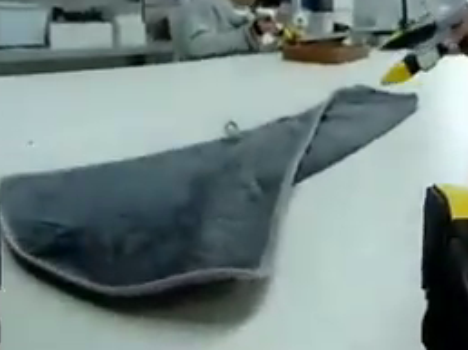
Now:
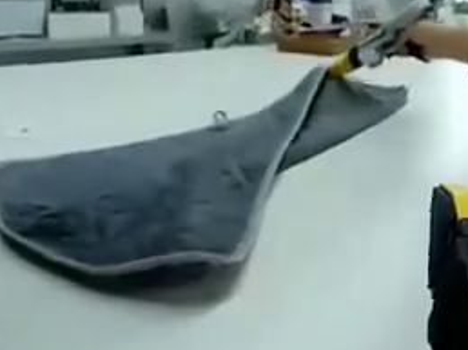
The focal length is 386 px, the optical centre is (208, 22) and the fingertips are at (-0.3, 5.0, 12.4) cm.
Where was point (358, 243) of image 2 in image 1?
[378, 256]
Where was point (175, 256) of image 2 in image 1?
[193, 274]
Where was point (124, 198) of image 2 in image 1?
[138, 216]
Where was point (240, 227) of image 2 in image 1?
[259, 241]
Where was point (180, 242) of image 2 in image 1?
[197, 259]
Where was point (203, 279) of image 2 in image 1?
[223, 297]
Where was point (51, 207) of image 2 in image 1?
[64, 225]
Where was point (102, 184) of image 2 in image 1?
[115, 199]
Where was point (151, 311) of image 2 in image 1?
[169, 331]
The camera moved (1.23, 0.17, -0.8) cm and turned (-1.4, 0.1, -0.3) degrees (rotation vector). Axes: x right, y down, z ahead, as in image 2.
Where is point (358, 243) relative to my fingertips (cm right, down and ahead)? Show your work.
Match in image 1: (378, 256)
Lens distortion: too large to triangulate
Depth ≈ 24.9 cm
Right of the camera ≈ 11.7 cm
Down from the camera ≈ 17.4 cm
From the fingertips = (right, down, depth) - fingertips = (11.7, 17.4, 24.9) - (-0.3, 5.0, 12.4) = (12.0, 12.4, 12.5) cm
Would the fingertips close on that exact spot? no
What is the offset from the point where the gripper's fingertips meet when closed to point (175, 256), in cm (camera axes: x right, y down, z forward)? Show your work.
Match in image 1: (193, 274)
Lens distortion: too large to triangulate
Depth ≈ 22.8 cm
Right of the camera ≈ -2.3 cm
Down from the camera ≈ 16.1 cm
From the fingertips = (right, down, depth) - fingertips = (-2.3, 16.1, 22.8) - (-0.3, 5.0, 12.4) = (-2.0, 11.1, 10.4) cm
Would the fingertips close on that exact spot? no
